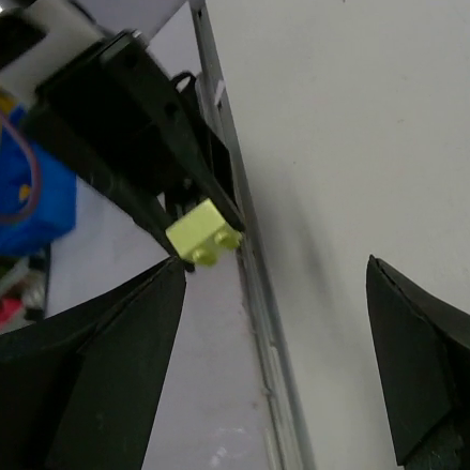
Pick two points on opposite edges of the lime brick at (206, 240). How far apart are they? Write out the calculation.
Actual size ≈ 3.3 cm
Opposite edges: (186, 213), (219, 256)
Size in the image = sqrt((219 - 186)^2 + (256 - 213)^2) = 54 px
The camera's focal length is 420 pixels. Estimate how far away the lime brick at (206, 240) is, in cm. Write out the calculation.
Distance from the camera = focal length * actual size / size in the image = 420 * 3.3 / 54 = 25.7 cm
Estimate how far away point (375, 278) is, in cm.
14.0
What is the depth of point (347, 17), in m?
0.50
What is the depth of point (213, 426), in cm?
46.7
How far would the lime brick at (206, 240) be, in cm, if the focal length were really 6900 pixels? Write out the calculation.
Distance from the camera = focal length * actual size / size in the image = 6900 * 3.3 / 54 = 421.7 cm
